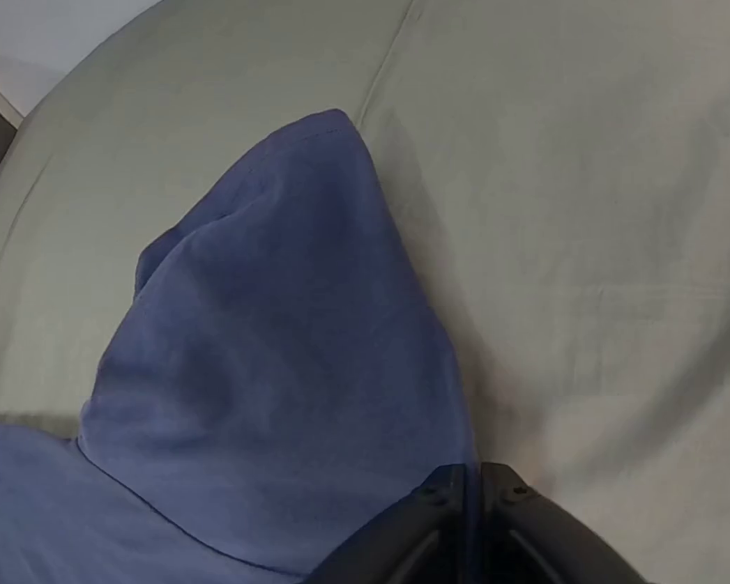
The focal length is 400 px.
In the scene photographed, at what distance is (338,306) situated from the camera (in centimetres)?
15.2

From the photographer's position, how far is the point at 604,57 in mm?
167

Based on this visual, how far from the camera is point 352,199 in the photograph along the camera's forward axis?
0.545ft

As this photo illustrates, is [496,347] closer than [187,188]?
Yes

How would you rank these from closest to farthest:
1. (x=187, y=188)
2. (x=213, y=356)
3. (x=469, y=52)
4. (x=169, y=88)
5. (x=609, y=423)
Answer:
(x=609, y=423) < (x=213, y=356) < (x=469, y=52) < (x=187, y=188) < (x=169, y=88)

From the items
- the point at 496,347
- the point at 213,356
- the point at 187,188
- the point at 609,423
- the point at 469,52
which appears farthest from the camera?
the point at 187,188

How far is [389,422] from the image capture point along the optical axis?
13.0 cm

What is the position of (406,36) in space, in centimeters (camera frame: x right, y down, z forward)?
(1.8, -16.6, 22.4)

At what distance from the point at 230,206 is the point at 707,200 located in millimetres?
217

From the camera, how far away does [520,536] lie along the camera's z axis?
0.210 ft

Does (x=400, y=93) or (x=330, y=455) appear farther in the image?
(x=400, y=93)

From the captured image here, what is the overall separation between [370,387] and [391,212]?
73mm

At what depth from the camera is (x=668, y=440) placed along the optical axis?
0.093 m

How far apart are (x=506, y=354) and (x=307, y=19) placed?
311 millimetres

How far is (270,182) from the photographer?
0.179 m

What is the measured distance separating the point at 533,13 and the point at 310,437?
273mm

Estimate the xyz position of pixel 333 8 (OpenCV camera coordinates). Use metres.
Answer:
(-0.041, -0.235, 0.281)

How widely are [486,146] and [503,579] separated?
0.535 feet

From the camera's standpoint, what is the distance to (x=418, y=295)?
0.143m

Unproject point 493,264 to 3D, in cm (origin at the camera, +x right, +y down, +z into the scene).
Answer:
(4.7, -1.0, 14.0)

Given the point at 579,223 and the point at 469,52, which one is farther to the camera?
the point at 469,52

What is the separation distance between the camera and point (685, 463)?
0.088 meters

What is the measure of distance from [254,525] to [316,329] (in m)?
0.079
